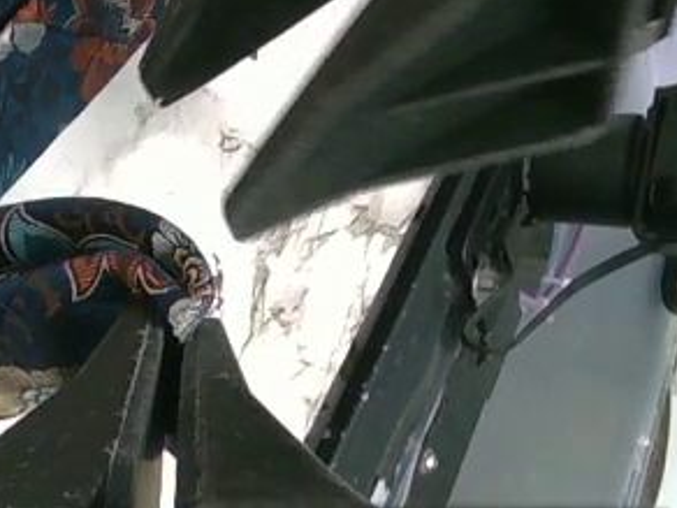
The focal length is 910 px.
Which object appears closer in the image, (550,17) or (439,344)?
(550,17)

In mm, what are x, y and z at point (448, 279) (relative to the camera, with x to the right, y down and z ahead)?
(54, 12, 471)

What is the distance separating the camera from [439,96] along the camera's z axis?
6.78 inches

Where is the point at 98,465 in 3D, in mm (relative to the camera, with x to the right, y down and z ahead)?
(-22, 19, 81)

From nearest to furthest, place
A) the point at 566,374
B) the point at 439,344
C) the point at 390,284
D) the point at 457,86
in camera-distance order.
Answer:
the point at 457,86, the point at 390,284, the point at 439,344, the point at 566,374

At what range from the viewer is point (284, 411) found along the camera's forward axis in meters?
0.345

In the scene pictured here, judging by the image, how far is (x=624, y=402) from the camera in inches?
33.53

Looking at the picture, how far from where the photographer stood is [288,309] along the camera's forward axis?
1.114 ft

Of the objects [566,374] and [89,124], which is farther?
[566,374]

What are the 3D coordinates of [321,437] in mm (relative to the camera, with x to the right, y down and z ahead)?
(-8, 75, 376)

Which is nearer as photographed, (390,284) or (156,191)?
(156,191)

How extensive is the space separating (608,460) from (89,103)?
27.07 inches

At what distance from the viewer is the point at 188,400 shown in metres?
0.103

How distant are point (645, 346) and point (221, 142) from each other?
0.704 metres

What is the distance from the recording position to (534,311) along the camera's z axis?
1.929ft

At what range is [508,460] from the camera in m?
0.580

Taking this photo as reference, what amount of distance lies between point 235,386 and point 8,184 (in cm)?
12.4

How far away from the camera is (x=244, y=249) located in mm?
310

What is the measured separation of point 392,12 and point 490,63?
2.7cm

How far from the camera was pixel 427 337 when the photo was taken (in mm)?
455

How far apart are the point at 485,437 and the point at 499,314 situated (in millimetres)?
73

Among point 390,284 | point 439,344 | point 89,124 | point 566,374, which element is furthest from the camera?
point 566,374

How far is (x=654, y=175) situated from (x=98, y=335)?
15.54 inches
